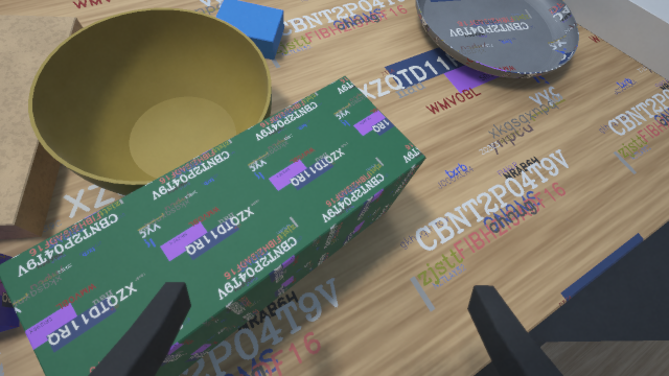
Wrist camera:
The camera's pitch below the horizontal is 64 degrees.
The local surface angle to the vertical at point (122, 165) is 49 degrees.
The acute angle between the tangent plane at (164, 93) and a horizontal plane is 39 degrees.
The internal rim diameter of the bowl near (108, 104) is 15.3 centimetres.
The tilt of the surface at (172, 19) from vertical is 2 degrees.
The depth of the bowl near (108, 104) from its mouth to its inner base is 6.6 centimetres.
